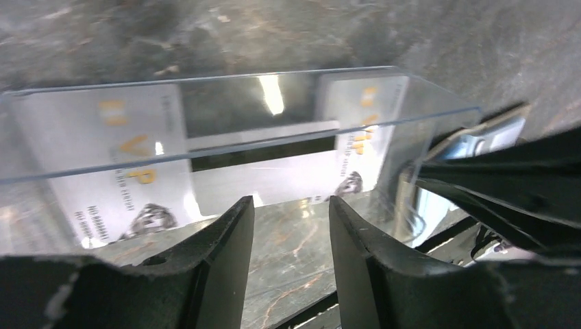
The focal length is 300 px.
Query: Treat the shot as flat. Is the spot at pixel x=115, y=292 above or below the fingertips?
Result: below
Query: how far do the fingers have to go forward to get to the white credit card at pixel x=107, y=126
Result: 1.9 centimeters
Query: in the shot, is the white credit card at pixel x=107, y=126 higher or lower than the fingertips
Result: higher
